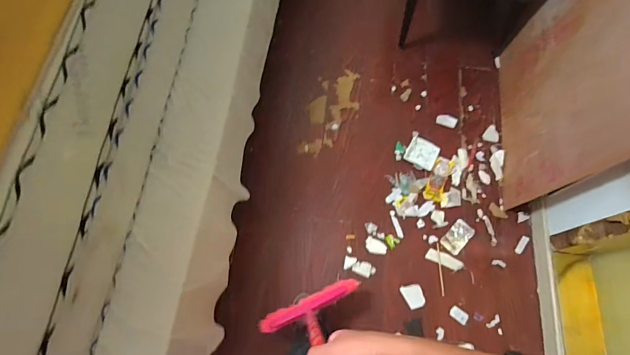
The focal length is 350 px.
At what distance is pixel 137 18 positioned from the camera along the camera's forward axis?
0.908 m

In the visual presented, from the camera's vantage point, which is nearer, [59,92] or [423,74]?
[59,92]

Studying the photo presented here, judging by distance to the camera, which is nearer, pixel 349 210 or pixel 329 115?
pixel 349 210

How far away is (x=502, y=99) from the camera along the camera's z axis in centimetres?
156.1

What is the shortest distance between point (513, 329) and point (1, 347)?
1434 millimetres

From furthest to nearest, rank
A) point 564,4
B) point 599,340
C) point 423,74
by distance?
point 423,74 > point 564,4 > point 599,340

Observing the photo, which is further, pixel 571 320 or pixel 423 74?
pixel 423 74

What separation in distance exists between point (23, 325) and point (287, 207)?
93.1 centimetres

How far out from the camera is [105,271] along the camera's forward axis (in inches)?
34.93

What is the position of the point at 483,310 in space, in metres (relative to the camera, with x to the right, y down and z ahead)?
(0.616, 0.485, 1.285)

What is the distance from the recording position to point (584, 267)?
122.5cm

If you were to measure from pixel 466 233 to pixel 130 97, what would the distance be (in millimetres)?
1230

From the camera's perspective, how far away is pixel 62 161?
693 millimetres

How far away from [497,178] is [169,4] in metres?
1.376

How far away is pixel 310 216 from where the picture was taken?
1.430 meters

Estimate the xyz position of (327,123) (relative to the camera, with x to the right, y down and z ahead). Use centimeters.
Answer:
(5.8, -24.1, 156.9)

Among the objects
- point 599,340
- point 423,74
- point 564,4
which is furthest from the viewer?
point 423,74

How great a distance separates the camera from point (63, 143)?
2.277 feet

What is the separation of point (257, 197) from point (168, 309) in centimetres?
63.1

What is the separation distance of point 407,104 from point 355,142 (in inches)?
12.09

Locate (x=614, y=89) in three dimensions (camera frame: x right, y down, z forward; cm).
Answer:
(85.2, -24.9, 100.2)

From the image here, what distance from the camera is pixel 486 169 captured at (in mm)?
1457

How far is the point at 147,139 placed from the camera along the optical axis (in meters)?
1.033
